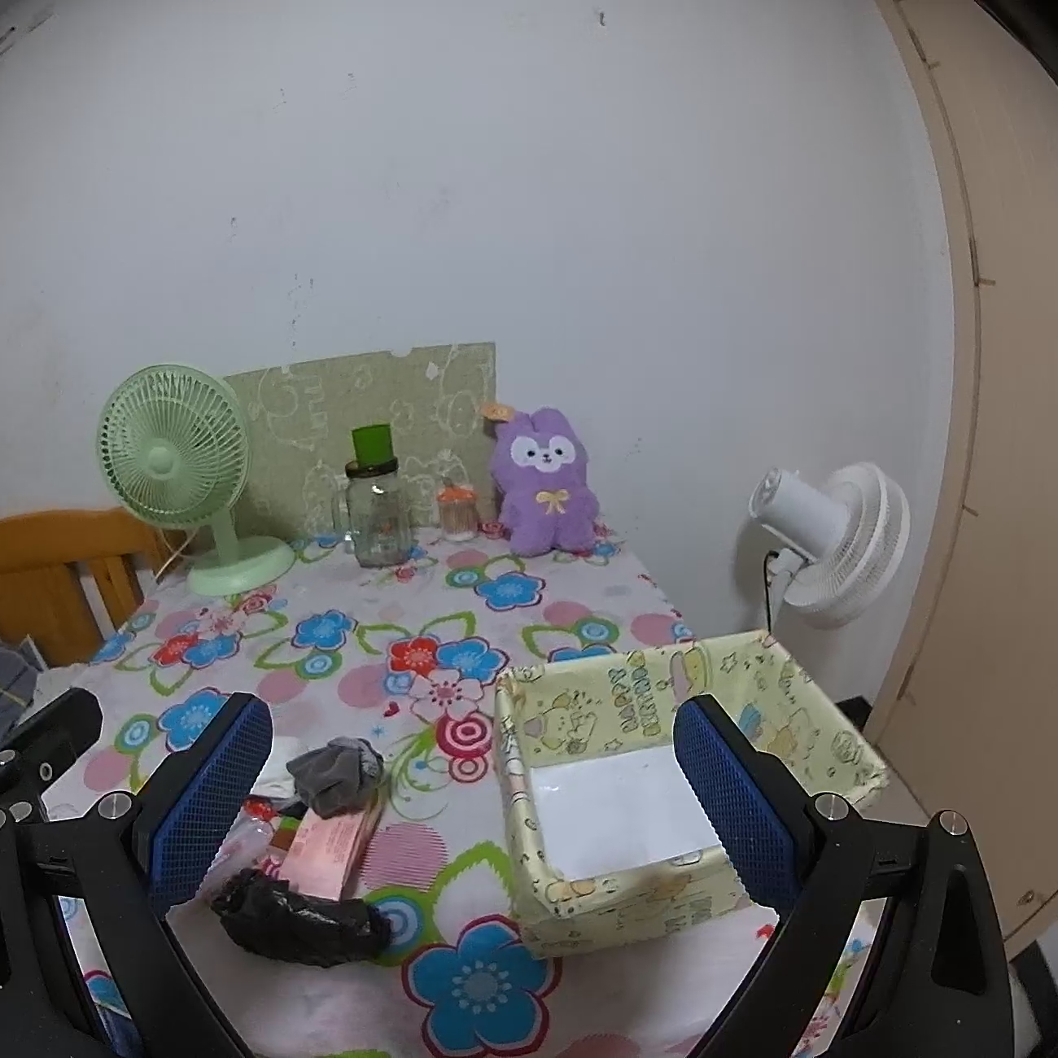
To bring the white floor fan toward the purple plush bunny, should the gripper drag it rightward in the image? No
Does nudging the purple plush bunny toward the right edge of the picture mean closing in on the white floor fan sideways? Yes
